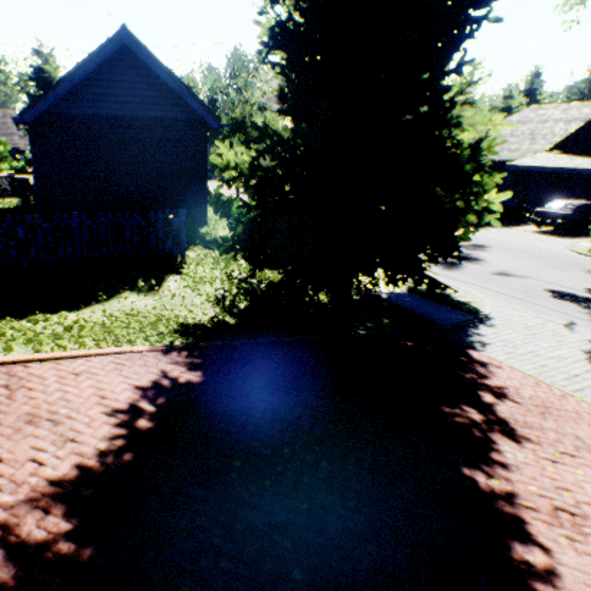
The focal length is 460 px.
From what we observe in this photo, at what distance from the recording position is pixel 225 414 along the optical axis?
6.30m

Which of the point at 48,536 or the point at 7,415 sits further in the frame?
the point at 7,415

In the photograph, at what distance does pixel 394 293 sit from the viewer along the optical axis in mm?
14517

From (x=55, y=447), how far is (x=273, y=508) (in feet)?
8.36

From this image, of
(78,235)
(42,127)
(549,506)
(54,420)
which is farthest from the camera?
(42,127)

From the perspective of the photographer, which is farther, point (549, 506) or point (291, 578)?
point (549, 506)

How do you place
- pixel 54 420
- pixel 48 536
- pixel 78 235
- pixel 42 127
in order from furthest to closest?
pixel 42 127 → pixel 78 235 → pixel 54 420 → pixel 48 536

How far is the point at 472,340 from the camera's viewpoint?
37.8 ft

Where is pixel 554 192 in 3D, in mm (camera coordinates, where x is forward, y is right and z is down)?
(35522, 17783, -7231)

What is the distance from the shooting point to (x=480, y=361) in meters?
10.4

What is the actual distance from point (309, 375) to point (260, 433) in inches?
87.0

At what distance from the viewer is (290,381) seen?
304 inches

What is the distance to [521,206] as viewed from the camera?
29842 millimetres

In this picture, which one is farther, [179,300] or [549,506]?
[179,300]

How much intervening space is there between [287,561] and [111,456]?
7.38ft

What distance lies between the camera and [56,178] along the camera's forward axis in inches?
489

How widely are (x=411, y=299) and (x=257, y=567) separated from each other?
35.9ft

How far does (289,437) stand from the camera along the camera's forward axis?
6.06 meters

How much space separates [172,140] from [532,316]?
11.4 meters

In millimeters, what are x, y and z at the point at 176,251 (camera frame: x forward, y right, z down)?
(11898, -3206, -1158)

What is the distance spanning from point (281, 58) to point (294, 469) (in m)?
8.53

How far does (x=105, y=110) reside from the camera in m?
12.6

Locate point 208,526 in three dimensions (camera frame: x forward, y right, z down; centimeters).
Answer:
(430, -85, 220)
